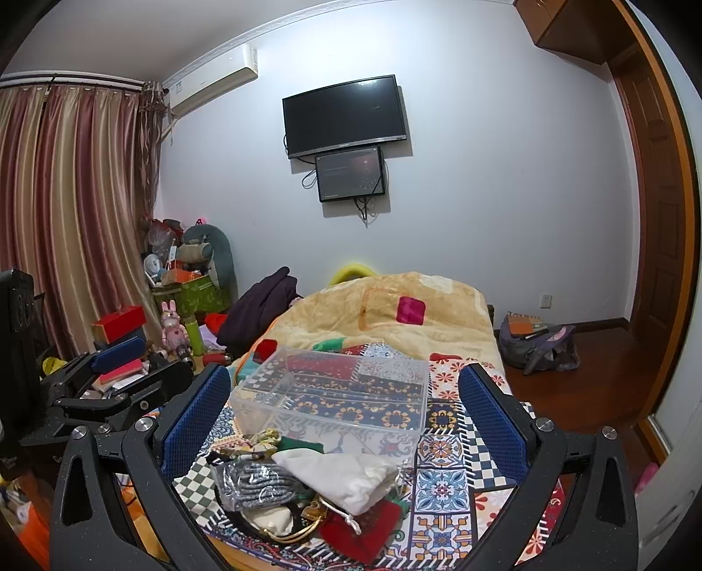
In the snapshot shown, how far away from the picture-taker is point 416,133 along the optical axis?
53.28 inches

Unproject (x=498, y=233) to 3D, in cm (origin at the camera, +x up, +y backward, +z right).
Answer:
(34.2, -140.6, 92.6)

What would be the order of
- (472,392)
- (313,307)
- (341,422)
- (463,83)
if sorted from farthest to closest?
(463,83) → (313,307) → (341,422) → (472,392)

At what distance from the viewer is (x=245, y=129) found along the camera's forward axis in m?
1.591

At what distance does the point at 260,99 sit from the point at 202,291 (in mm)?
1418

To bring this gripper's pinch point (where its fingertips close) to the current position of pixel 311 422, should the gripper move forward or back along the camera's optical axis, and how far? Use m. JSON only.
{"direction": "forward", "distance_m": 0.168}

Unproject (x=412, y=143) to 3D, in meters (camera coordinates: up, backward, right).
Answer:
(0.858, -1.379, 0.405)

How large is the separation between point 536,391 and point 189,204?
8.725ft

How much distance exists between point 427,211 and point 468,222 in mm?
253

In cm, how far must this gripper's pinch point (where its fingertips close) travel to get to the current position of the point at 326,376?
35.1

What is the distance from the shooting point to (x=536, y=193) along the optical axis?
125.3cm

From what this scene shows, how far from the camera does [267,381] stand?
0.417 m

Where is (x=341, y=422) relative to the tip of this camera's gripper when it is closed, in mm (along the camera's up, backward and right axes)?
(-113, -156, -3)

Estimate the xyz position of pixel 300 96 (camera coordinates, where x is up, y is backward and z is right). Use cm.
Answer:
(121.9, -136.6, -26.8)

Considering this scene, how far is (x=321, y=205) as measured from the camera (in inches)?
64.51

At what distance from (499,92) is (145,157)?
2.655 m

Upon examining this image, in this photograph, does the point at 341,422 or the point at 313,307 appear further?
the point at 313,307

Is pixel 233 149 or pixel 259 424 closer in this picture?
pixel 259 424

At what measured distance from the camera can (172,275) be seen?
1.507 metres

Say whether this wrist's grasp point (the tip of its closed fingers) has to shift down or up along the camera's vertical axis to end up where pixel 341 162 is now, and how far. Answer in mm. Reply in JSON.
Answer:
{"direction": "up", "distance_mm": 778}

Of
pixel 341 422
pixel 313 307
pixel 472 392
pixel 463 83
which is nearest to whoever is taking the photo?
pixel 472 392

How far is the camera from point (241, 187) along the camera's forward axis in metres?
1.730

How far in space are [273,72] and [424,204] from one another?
1428 millimetres

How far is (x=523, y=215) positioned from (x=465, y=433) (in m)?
1.504

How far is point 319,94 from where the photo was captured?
133.6cm

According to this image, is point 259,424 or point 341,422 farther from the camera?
point 259,424

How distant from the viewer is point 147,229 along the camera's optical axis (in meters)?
1.780
